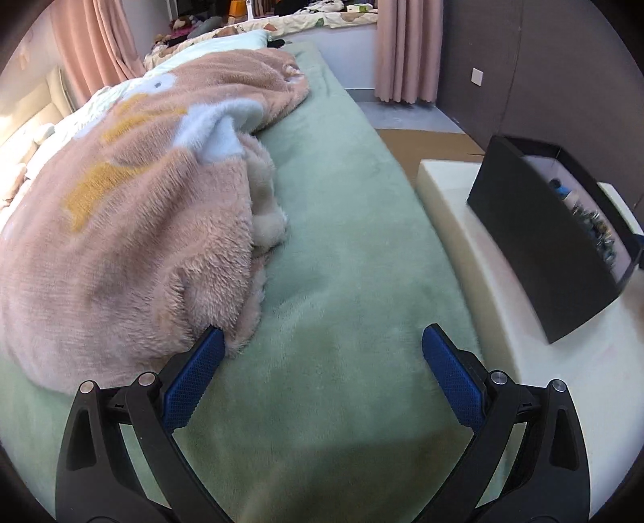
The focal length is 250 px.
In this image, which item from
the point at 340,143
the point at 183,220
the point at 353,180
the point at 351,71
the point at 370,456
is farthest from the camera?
the point at 351,71

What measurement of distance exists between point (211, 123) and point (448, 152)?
1182 mm

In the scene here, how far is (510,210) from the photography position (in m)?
0.11

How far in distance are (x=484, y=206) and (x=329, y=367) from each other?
0.458 feet

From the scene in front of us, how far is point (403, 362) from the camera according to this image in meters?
0.10

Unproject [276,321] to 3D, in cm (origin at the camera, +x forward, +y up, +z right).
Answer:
(12.2, -3.2, -2.3)

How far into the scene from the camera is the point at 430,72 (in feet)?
3.66

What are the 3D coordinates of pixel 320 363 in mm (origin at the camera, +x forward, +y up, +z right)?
(106, -48, -1)

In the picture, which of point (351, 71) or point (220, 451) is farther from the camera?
point (351, 71)

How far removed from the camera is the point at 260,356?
110mm

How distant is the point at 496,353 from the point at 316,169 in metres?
0.18

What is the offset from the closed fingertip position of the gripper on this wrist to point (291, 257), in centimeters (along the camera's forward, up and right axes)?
(1.2, 3.5, -1.7)

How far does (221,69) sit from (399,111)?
1.40 m

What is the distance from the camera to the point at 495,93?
2.530ft

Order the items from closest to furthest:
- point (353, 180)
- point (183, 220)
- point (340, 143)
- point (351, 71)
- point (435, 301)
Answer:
point (183, 220)
point (435, 301)
point (353, 180)
point (340, 143)
point (351, 71)

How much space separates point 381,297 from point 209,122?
0.15 meters

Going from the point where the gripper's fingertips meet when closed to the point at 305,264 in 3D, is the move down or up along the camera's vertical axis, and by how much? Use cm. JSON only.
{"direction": "up", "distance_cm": 3.1}

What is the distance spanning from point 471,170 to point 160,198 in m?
0.23

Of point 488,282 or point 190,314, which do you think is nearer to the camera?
point 190,314

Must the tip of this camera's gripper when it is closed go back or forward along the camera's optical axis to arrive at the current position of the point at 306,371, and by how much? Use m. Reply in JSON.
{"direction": "back", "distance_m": 0.027}

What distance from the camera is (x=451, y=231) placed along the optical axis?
0.513 feet

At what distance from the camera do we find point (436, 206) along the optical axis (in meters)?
0.17

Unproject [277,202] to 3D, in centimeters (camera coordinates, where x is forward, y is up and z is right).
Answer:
(17.1, 4.0, -3.2)

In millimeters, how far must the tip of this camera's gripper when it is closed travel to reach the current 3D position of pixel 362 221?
70

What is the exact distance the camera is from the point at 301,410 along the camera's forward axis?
0.302ft

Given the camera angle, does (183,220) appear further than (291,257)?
No

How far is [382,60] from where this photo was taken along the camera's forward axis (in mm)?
1063
